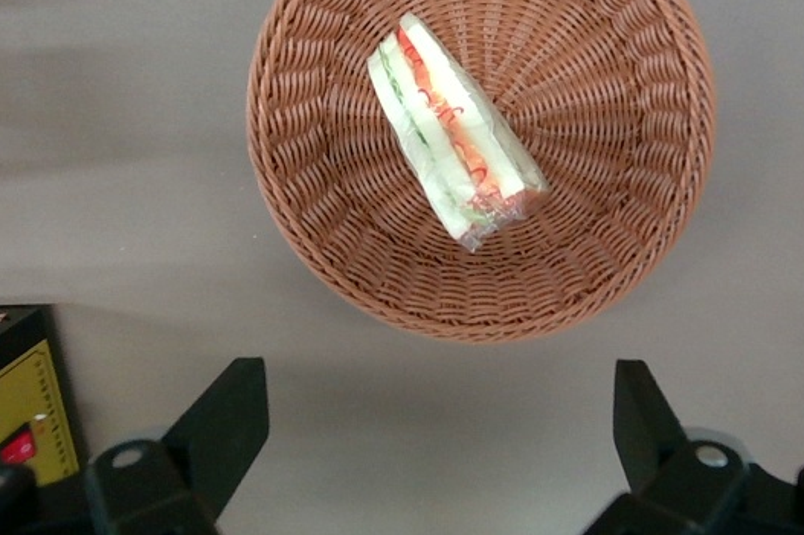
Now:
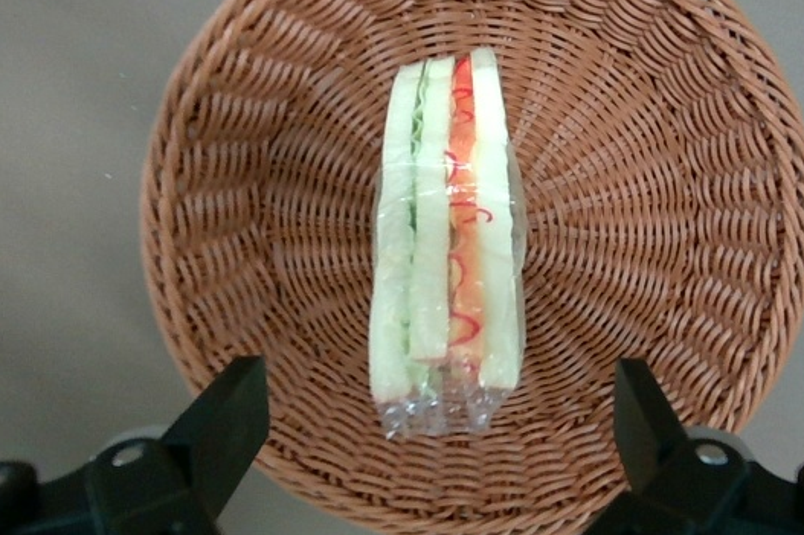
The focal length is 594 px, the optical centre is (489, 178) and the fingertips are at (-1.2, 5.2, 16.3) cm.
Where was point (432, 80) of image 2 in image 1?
[388, 54]
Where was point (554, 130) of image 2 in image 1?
[512, 34]
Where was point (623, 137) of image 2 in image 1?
[563, 26]
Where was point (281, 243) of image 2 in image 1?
[374, 209]
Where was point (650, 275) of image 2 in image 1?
[613, 123]
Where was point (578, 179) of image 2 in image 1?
[539, 63]
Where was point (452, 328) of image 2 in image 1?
[472, 178]
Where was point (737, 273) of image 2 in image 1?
[668, 102]
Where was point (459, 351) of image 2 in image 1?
[482, 187]
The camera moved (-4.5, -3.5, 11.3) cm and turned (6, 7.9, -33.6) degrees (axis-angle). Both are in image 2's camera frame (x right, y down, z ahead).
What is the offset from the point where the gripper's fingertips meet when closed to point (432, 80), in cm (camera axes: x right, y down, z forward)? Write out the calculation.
Match in image 1: (388, 54)
Lens distortion: small
Corrected for the turn = (388, 54) rotated by (-6, -7.9, 33.6) degrees = (378, 54)
Parallax in x = 378 - 432 = -54 px
Pixels from centre = 378 - 489 = -111 px
Depth = (focal length * move right - pixels from centre * move ahead) / parallax = (594 * (-4.5) - (-111) * 11.3) / (-54) = (-2673 - (-1254.3)) / (-54) = -1418.7 / (-54) = 26.3 cm
Right of the camera = (x - centre x) * depth / focal length = (432 - 489) * 26.3 / 594 = -2.5 cm
Down from the camera = (y - centre y) * depth / focal length = (80 - 178) * 26.3 / 594 = -4.3 cm
Offset = (right, down, depth) - fingertips = (-2.5, -4.3, 26.3) - (-1.2, 5.2, 16.3) = (-1.3, -9.5, 10.0) cm
Would the fingertips close on that exact spot? no
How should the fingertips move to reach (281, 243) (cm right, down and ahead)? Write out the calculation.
Match in image 1: (374, 209)
Lens distortion: small
Corrected for the turn = (374, 209) rotated by (-6, -7.9, 33.6) degrees = (274, 175)
Parallax in y = 175 - 243 = -68 px
Pixels from centre = 175 - 178 = -3 px
Depth = (focal length * move down - pixels from centre * move ahead) / parallax = (594 * (-3.5) - (-3) * 11.3) / (-68) = (-2079 - (-33.9)) / (-68) = -2045.1 / (-68) = 30.1 cm
Right of the camera = (x - centre x) * depth / focal length = (281 - 489) * 30.1 / 594 = -10.5 cm
Down from the camera = (y - centre y) * depth / focal length = (243 - 178) * 30.1 / 594 = 3.3 cm
Offset = (right, down, depth) - fingertips = (-10.5, 3.3, 30.1) - (-1.2, 5.2, 16.3) = (-9.3, -1.9, 13.8) cm
Would the fingertips close on that exact spot? no
